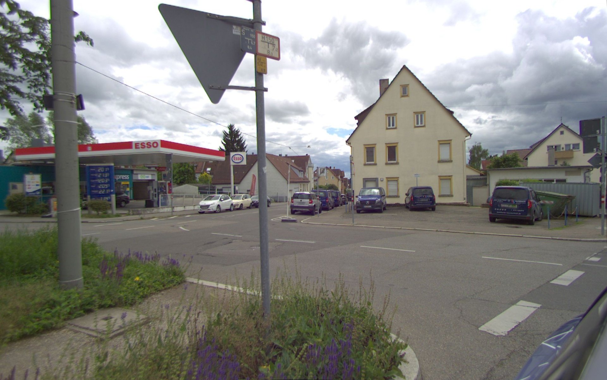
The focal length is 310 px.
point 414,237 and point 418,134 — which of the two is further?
point 418,134

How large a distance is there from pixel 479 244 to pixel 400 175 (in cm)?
2060

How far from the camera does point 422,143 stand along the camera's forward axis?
93.5 ft

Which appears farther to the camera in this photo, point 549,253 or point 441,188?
point 441,188

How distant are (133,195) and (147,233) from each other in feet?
131

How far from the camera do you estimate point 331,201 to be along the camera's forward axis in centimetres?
2986

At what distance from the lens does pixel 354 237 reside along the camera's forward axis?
34.3 ft

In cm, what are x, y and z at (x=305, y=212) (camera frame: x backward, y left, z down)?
(-2301, -47, 185)

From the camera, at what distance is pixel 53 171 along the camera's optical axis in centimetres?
3135

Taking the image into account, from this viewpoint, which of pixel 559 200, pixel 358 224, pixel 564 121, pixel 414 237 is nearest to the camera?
pixel 414 237

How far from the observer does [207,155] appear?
32.0 metres

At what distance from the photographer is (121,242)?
9469 millimetres

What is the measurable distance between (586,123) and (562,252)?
703 cm

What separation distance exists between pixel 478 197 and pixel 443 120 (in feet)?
42.4

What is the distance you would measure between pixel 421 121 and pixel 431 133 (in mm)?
1554

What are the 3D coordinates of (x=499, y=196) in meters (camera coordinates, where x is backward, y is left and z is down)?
(-15.20, -9.69, 0.46)

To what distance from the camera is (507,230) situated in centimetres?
1204

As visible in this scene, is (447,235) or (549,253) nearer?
(549,253)

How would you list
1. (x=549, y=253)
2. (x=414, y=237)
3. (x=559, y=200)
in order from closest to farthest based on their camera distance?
(x=549, y=253) → (x=414, y=237) → (x=559, y=200)

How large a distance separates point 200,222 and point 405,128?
20905 mm

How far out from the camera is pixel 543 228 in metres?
12.4

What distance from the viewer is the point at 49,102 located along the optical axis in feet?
13.3

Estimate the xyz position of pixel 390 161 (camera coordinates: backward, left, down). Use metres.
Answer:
(-29.13, -8.48, -2.26)
